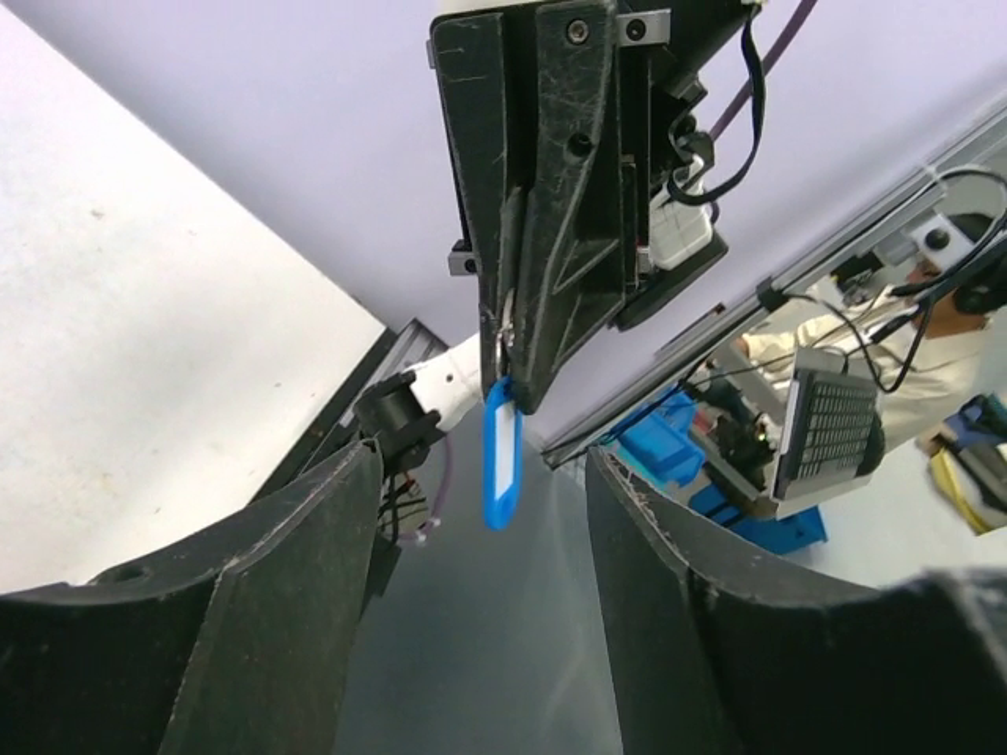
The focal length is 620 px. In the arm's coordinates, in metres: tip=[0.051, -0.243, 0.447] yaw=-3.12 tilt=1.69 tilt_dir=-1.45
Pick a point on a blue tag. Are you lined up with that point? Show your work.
Blue tag: pixel (501, 423)
Going straight down, the gripper lands: below the picture
Error right in the picture ≈ 0.013 m
Error up in the picture ≈ 0.024 m
Picture right, in the arm's axes = (cos(yaw), sin(yaw)) = (cos(-3.12), sin(-3.12)) = (-1.000, -0.022)
Picture up, in the arm's axes = (-sin(yaw), cos(yaw)) = (0.022, -1.000)
Move = error right * picture right + error up * picture up = 0.013 * (-1.000, -0.022) + 0.024 * (0.022, -1.000) = (-0.012, -0.024) m
Target = tip + move = (0.051, -0.243) + (-0.012, -0.024) = (0.039, -0.267) m
Distance to move = sqrt((-0.012)^2 + (-0.024)^2) = 0.027 m
Lined up (within 0.02 m)? 0.027 >= 0.02, so no
